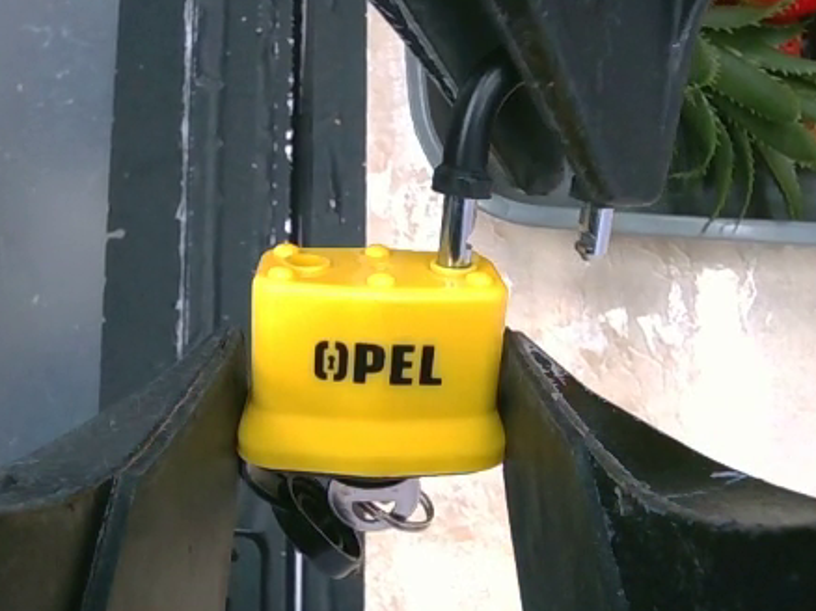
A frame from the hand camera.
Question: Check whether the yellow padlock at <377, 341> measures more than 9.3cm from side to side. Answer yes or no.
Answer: no

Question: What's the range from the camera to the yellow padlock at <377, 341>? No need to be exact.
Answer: about 12cm

